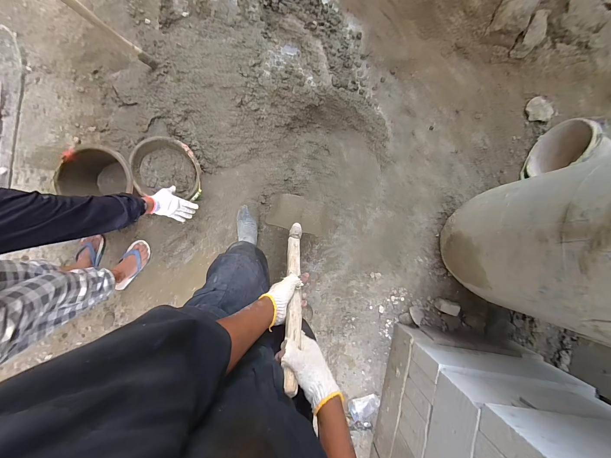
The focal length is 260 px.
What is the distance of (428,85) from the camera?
1.331 metres

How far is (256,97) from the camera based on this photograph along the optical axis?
1.178 m

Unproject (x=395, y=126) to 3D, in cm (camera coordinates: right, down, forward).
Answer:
(45.5, -52.1, 133.1)

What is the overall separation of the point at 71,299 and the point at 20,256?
2.181 feet

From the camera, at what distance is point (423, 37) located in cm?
134.4

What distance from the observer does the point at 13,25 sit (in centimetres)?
122.3

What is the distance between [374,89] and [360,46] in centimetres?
23.2

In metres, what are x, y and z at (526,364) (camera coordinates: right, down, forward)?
(0.872, 0.535, 1.036)

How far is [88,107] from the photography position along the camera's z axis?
123.6 cm

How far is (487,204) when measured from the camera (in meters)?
0.915

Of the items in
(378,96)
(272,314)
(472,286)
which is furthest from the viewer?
(378,96)

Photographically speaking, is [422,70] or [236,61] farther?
[422,70]

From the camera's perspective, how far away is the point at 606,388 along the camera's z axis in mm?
1068

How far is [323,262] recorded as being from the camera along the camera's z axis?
51.77 inches

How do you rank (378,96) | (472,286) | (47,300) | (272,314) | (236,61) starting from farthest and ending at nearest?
(378,96), (236,61), (472,286), (47,300), (272,314)

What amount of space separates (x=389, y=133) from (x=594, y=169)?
807mm

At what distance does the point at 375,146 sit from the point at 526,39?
88.0 cm

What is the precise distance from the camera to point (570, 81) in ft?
4.435

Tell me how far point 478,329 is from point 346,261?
74.4 cm

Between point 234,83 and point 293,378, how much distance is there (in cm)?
115.7

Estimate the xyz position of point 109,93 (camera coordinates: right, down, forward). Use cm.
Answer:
(-91.8, -63.6, 123.1)

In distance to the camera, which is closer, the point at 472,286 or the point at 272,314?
the point at 272,314

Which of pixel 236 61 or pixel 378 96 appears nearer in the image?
pixel 236 61
